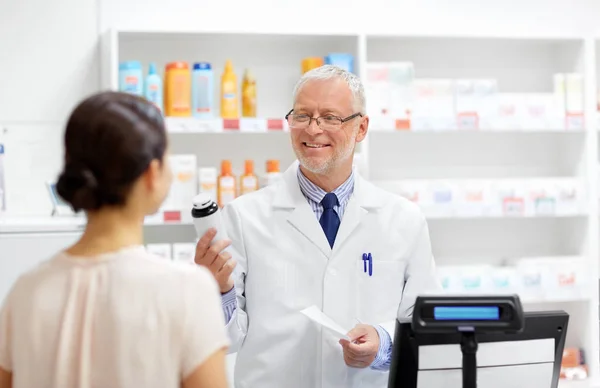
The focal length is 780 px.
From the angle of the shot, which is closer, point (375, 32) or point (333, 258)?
point (333, 258)

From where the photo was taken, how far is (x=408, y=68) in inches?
152

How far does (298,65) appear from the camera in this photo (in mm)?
4164

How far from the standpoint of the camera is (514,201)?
400 centimetres

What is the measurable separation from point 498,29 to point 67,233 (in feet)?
8.62

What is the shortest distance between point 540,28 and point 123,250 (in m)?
3.76

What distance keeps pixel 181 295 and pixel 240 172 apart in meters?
2.88

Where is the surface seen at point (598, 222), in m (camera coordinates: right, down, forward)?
(1.62, 0.15, 4.23)

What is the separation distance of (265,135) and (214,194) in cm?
54

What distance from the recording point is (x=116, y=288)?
3.95 feet

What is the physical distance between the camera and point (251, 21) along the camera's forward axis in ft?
13.5

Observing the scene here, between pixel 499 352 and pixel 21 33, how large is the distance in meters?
3.09

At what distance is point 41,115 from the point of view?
12.8 ft

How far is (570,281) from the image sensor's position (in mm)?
4113

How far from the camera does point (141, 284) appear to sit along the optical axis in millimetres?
1205

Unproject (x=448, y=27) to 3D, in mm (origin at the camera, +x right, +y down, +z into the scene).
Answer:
(829, -929, 4352)

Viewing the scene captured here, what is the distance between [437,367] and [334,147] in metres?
0.93

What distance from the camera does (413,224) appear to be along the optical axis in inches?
98.0

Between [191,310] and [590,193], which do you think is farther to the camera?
[590,193]

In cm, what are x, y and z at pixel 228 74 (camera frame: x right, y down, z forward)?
(-35, -58, 379)

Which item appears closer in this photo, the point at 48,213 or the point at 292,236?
the point at 292,236

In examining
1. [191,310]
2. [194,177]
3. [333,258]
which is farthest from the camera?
[194,177]

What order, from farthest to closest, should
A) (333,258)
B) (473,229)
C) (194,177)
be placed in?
(473,229) → (194,177) → (333,258)
